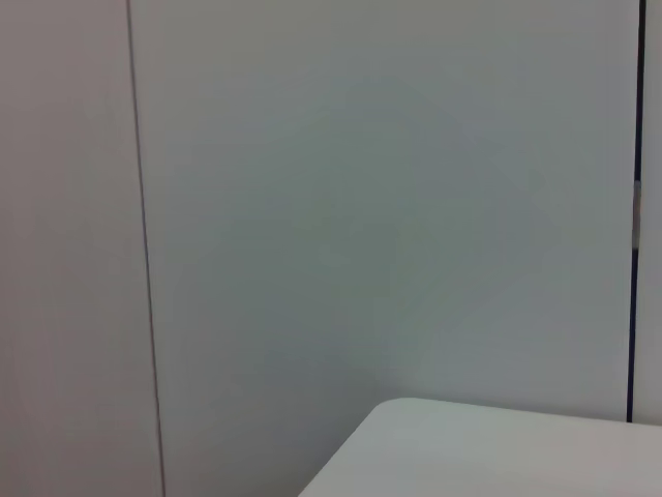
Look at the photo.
Nearer to camera: the spot at (242, 108), or the spot at (366, 461)?
the spot at (366, 461)

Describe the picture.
Plain, pale grey panels separated by thin dark vertical gaps stand behind a flat white surface with a rounded corner at the lower right.

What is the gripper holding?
No gripper or held object can be seen in the photo.

How far from the camera would you say the wall @ (393, 207) is in centimetres? Round it.
around 49 centimetres

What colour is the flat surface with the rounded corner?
White or very pale grey

